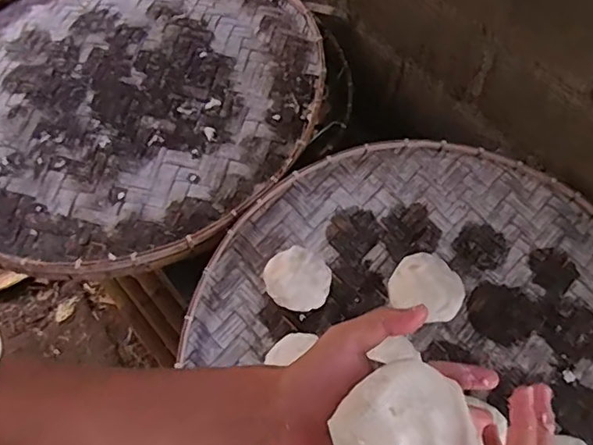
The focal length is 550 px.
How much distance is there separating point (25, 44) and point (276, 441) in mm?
894

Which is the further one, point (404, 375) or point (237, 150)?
point (237, 150)

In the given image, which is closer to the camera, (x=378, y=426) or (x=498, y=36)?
(x=378, y=426)

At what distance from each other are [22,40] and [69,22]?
89mm

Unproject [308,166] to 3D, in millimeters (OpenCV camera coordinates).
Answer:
(19, -86, 849)

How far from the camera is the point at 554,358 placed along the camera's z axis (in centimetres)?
77.1

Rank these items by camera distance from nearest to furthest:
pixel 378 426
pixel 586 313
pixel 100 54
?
pixel 378 426 < pixel 586 313 < pixel 100 54

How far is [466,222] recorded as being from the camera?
0.851 meters

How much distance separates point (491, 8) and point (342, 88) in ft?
0.971

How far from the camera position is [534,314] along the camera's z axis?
79.7 centimetres

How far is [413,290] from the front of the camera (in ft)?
2.552

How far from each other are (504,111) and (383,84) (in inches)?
11.21

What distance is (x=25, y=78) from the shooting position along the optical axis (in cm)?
92.1

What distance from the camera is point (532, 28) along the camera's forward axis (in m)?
0.742

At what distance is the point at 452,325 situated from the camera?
78.6 cm

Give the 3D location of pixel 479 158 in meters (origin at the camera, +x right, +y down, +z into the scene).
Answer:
(0.294, -0.103, 0.887)

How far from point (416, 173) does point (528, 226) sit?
0.188 m

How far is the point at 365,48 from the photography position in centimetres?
107.3

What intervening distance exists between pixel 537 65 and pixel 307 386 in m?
0.614

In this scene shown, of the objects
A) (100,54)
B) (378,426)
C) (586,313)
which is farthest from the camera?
(100,54)

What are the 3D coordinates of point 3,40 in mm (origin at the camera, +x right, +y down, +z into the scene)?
(-529, -328, 990)

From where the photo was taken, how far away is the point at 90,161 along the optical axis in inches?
33.86
